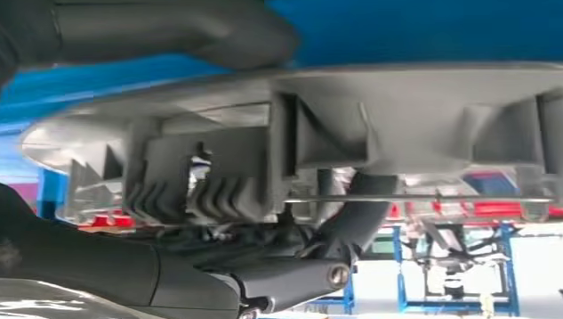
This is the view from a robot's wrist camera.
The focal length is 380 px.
camera proximity the spot at pixel (325, 102) vs the spot at pixel (151, 147): spot at pixel (325, 102)
the wheel cover at (421, 130) range from camera (inches): 5
the spot at pixel (526, 119) distance from lens (inches): 4
the spot at pixel (498, 152) depth value (inches): 5
depth of the spot at pixel (292, 106) (inches): 5
dist the wheel cover at (421, 130) to the spot at pixel (498, 152) (inches): 1
depth at the spot at pixel (364, 100) (inches): 5
Euclidean distance the spot at pixel (262, 118) to the spot at pixel (325, 102) (inches): 1
